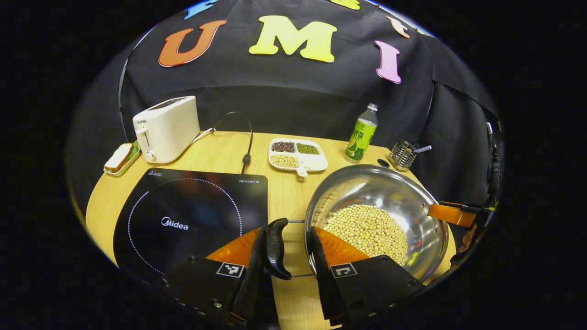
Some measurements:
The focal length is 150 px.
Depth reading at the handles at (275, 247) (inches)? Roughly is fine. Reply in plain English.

Around 4 inches.

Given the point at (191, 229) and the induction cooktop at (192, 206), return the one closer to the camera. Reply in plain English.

The point at (191, 229), I think.

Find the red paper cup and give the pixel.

I don't see the red paper cup anywhere in the frame.

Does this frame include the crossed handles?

nope

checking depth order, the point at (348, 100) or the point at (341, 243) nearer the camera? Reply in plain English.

Looks like the point at (341, 243).

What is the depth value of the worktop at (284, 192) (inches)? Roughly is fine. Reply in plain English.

It's roughly 10 inches from the lens.

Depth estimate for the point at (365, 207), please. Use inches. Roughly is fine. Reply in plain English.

It's about 9 inches away.

